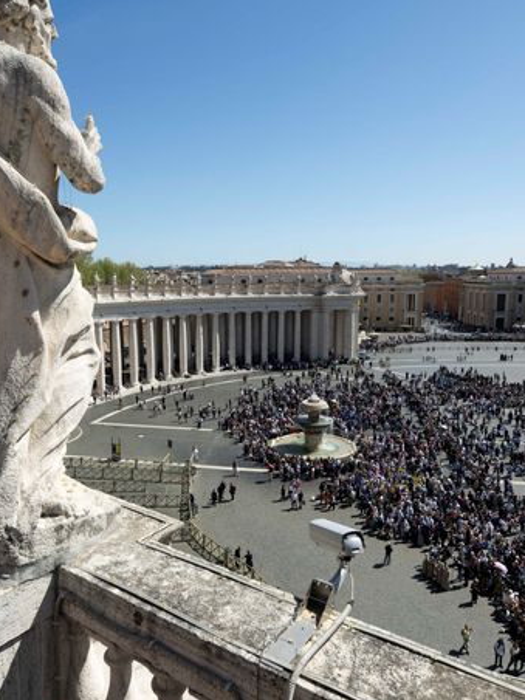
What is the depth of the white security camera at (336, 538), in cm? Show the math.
Edges: (309, 530), (364, 548)
Actual size ≈ 27.1 cm
Size in pixels = sqrt((364 - 309)^2 + (548 - 530)^2) = 58 px
Focal length ≈ 590 px
Depth = focal length * actual size / size in pixels = 590 * 27.1 / 58 = 275.7 cm
